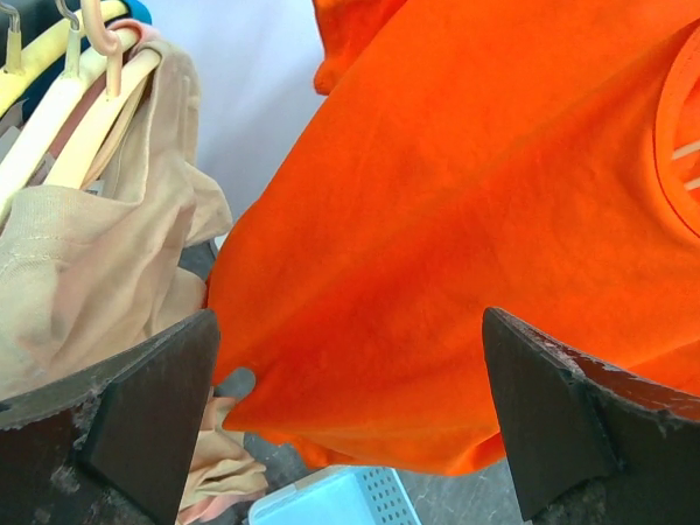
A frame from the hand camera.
Q: Please identify which of the point at <287, 481> and the t-shirt seen at <464, 233> is nearest the camera.
A: The t-shirt seen at <464, 233> is closest.
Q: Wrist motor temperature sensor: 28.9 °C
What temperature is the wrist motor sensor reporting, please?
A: 28.9 °C
Q: Measured from the camera, is the point at <620, 230> farther than the point at <79, 415>? (Y/N)
A: Y
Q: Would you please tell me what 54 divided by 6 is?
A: It is 9
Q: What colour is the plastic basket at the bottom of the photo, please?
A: Light blue
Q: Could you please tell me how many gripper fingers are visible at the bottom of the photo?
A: Two gripper fingers are visible.
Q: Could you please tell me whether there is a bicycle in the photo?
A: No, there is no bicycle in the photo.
